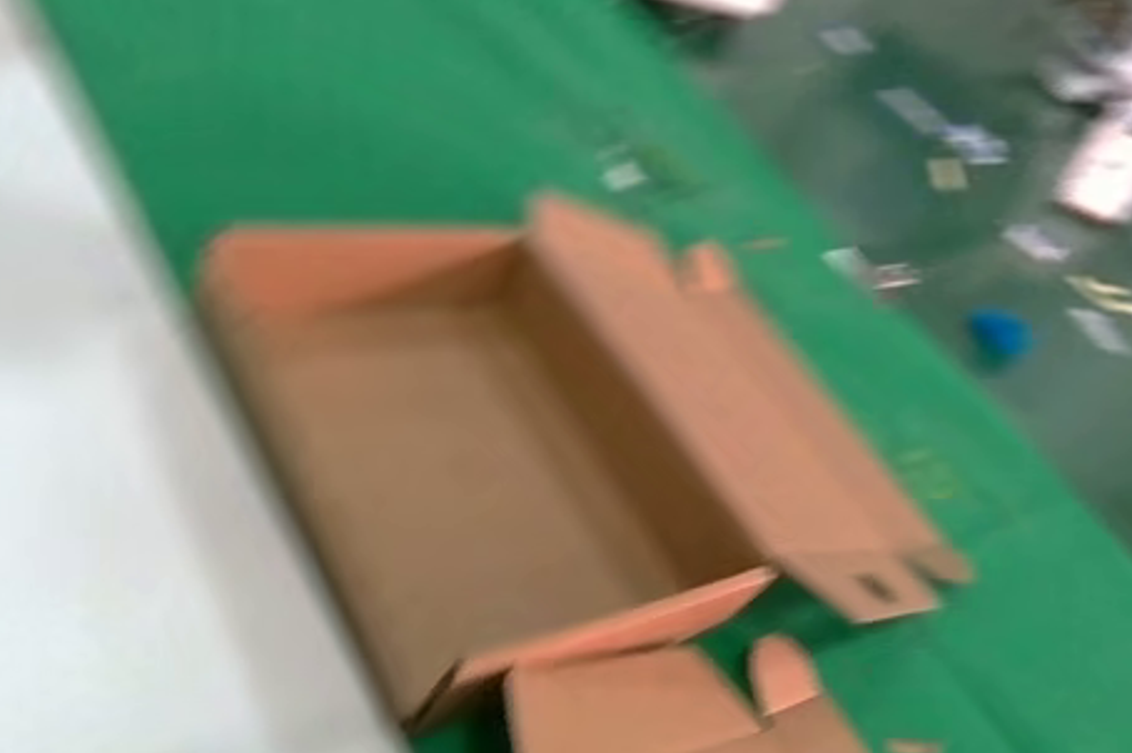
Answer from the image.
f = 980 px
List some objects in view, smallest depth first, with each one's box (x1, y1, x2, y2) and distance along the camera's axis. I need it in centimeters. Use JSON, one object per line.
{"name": "open cardboard box", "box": [202, 197, 970, 723], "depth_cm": 53.5}
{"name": "white paper scrap", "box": [603, 162, 646, 192], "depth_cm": 77.3}
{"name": "white paper scrap", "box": [823, 247, 873, 282], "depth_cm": 85.5}
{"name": "blue round object", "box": [967, 309, 1032, 362], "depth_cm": 265.9}
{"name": "white paper scrap", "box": [1070, 307, 1132, 354], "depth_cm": 314.7}
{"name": "white paper scrap", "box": [1002, 224, 1070, 264], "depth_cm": 338.6}
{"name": "white paper scrap", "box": [878, 87, 950, 135], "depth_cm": 381.2}
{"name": "white paper scrap", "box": [943, 125, 1010, 167], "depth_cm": 386.8}
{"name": "white paper scrap", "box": [818, 27, 875, 55], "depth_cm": 402.3}

